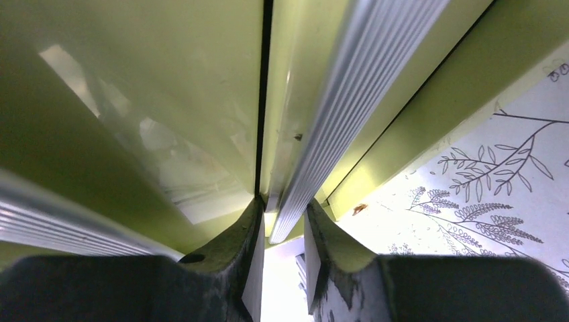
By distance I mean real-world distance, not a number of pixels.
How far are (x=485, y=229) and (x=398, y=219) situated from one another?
0.063m

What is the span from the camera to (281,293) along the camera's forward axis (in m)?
0.597

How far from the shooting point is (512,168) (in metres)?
0.101

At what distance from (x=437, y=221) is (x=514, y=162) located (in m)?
0.056

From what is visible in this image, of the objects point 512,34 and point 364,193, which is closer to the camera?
point 512,34

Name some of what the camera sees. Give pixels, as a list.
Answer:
- handle [349,100]

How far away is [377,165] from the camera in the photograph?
0.178 metres

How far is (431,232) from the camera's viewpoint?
0.508 feet

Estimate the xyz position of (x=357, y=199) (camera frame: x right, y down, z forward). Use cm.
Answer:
(5.1, 2.5, 20.8)

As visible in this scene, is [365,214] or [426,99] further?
[365,214]

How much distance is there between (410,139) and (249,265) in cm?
11.0

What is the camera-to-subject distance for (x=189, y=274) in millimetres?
44

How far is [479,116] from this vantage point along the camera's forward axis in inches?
4.29

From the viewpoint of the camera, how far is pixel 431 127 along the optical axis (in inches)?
5.44

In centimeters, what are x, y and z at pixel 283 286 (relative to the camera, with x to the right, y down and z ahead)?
(-0.8, 25.0, 59.2)

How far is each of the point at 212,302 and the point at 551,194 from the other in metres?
0.107

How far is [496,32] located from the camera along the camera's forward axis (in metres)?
0.097

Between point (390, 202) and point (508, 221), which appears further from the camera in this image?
point (390, 202)
